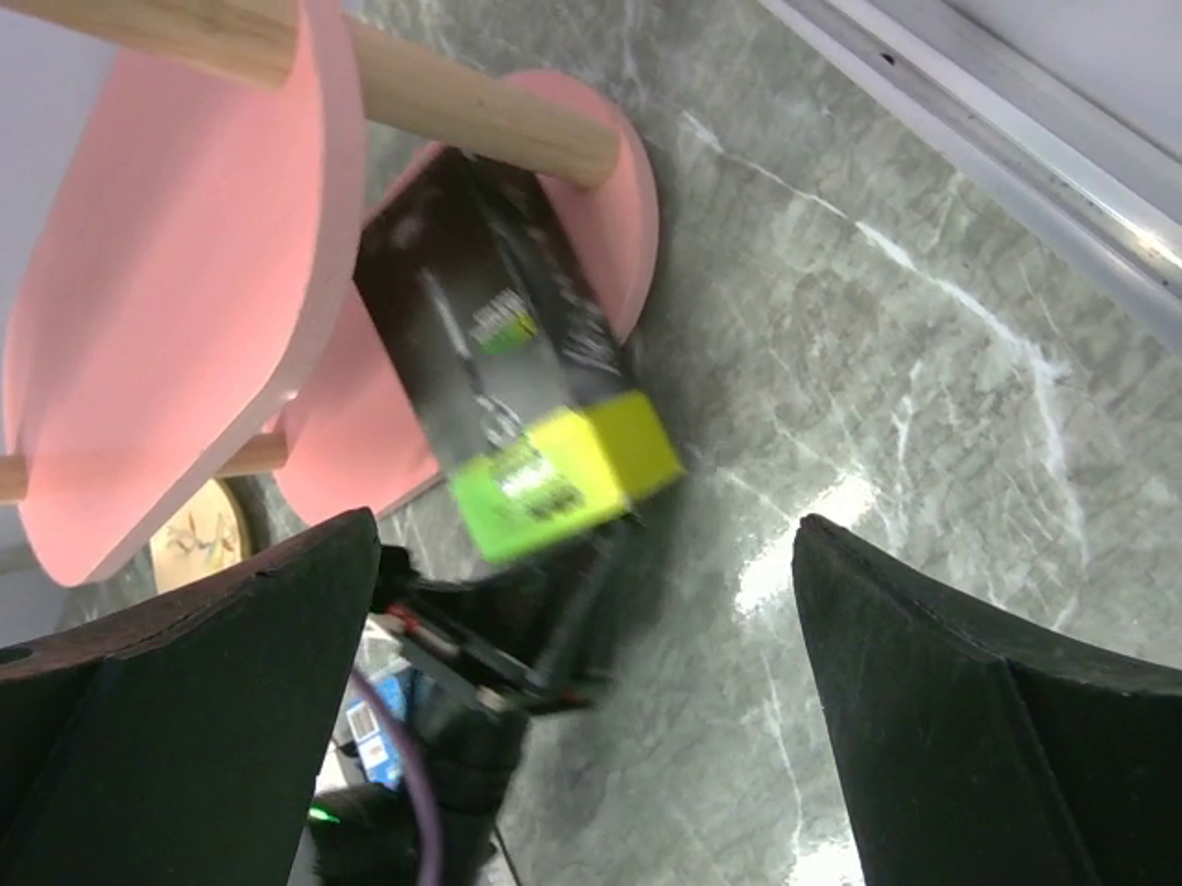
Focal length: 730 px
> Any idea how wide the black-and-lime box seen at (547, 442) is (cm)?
10.7 cm or so.
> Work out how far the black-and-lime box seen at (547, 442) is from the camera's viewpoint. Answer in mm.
I'd say 330 mm.
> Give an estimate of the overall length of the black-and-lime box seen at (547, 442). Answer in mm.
I make the black-and-lime box seen at (547, 442) about 191 mm.
